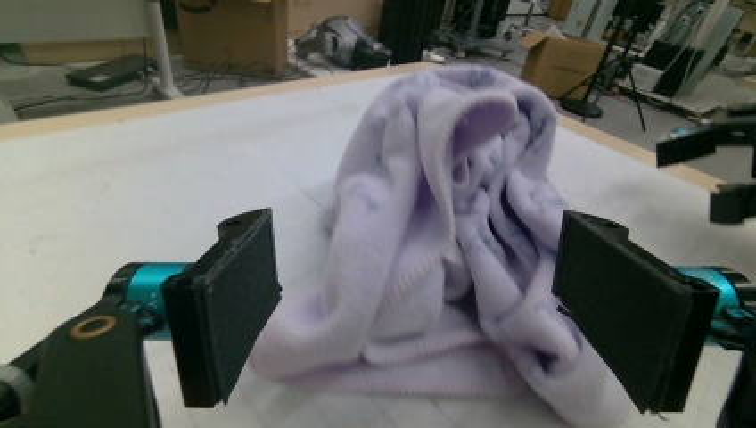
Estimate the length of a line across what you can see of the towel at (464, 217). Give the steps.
Real span ≈ 16.4 cm
Endpoints: (437, 394), (488, 68)
Apparent span = √((488 - 437)² + (394 - 68)²) = 330 px
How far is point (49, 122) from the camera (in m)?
0.328
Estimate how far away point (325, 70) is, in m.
2.342
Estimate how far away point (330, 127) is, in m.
0.362
